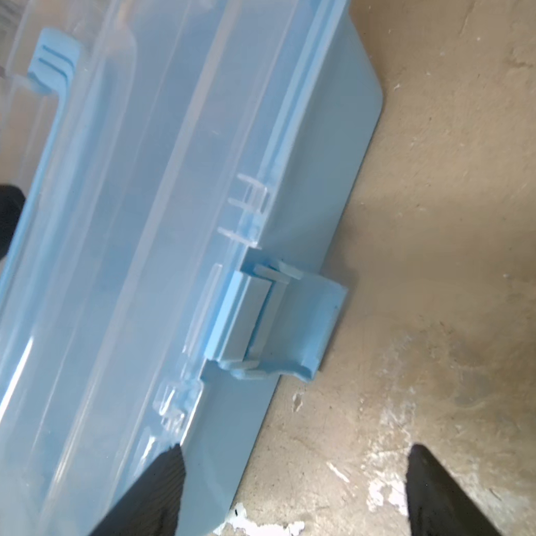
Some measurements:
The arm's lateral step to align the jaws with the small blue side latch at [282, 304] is 0.3cm left.
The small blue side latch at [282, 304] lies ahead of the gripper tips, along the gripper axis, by 5.4cm.
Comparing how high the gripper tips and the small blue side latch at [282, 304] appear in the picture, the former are lower.
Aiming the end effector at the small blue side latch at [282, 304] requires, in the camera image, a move up.
